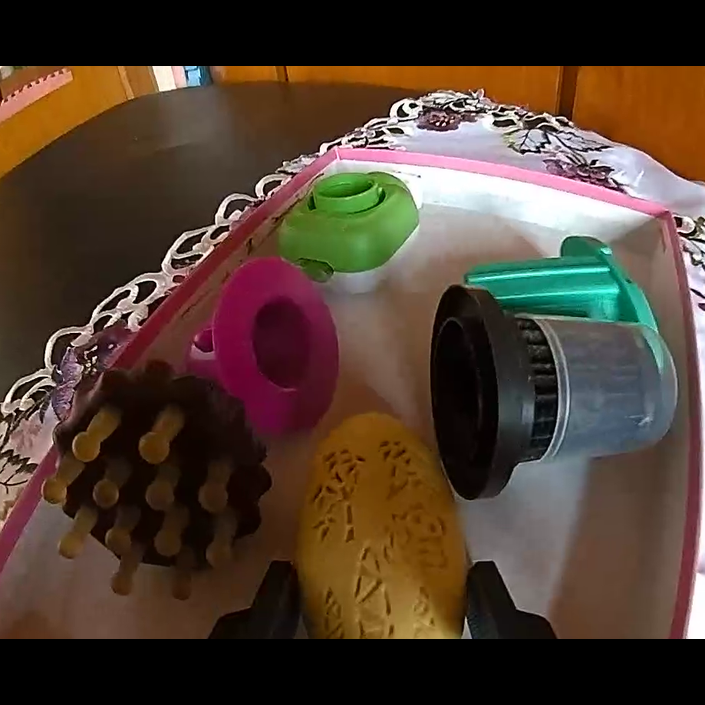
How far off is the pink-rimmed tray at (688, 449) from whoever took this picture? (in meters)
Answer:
approx. 0.109 m
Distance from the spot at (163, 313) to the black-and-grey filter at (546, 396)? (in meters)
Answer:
approx. 0.139 m
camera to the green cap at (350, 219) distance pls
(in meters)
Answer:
approx. 0.182 m
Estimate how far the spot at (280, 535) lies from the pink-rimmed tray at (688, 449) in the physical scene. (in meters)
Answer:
approx. 0.126 m
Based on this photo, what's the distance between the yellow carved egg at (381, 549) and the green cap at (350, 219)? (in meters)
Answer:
approx. 0.128 m
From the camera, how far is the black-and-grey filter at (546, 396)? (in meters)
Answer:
approx. 0.110 m
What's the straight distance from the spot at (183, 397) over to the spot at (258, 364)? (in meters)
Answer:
approx. 0.036 m
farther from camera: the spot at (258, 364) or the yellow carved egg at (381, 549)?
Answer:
the spot at (258, 364)
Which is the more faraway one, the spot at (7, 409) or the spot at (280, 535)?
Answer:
the spot at (7, 409)
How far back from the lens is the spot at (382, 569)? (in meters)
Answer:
approx. 0.095 m
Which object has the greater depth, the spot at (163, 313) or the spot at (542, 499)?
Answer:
the spot at (163, 313)
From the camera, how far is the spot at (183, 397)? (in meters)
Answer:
approx. 0.111 m
